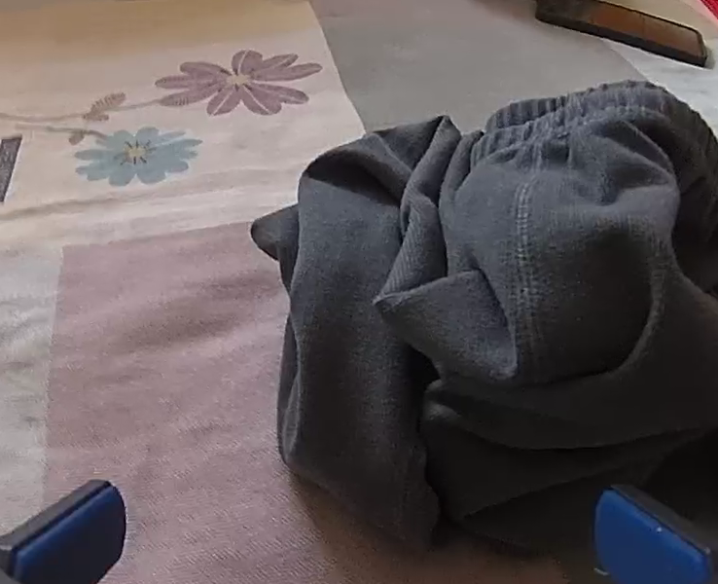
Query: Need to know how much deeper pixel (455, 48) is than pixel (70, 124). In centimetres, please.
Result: 10.3
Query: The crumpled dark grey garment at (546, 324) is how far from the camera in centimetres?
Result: 16.4
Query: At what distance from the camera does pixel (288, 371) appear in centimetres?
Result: 25.0
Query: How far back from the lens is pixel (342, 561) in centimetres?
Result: 22.2
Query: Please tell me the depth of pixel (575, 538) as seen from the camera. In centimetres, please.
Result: 22.0
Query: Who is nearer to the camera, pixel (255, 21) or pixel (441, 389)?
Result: pixel (441, 389)
